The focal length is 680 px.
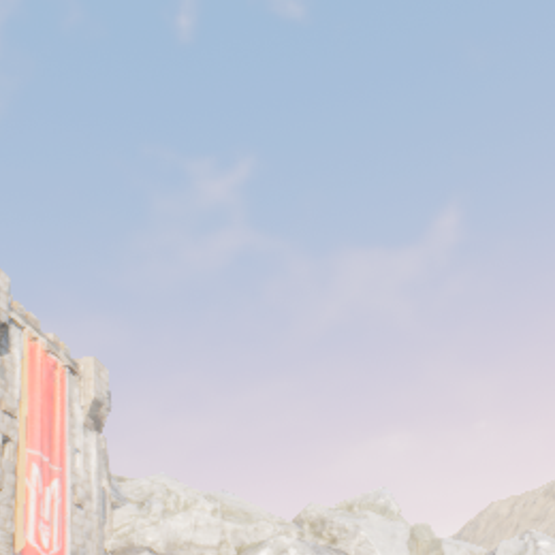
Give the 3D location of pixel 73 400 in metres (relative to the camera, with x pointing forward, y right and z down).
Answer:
(27.58, -7.79, 5.08)

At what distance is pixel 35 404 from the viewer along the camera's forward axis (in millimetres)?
24086

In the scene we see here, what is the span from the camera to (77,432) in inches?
1068

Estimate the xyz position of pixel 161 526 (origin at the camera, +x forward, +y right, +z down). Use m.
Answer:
(34.75, -5.82, 13.05)

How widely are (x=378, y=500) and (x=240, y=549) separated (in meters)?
11.3

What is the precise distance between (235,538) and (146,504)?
5262 mm

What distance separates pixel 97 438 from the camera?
28.5 m

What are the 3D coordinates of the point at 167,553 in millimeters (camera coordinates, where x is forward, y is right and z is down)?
(34026, -5432, 14250)

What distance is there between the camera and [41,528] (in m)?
22.1

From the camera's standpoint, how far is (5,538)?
20.6 metres

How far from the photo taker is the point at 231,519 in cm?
3884

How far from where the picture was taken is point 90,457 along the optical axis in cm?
2755

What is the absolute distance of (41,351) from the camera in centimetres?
2569

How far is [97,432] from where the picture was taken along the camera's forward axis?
28.7 meters
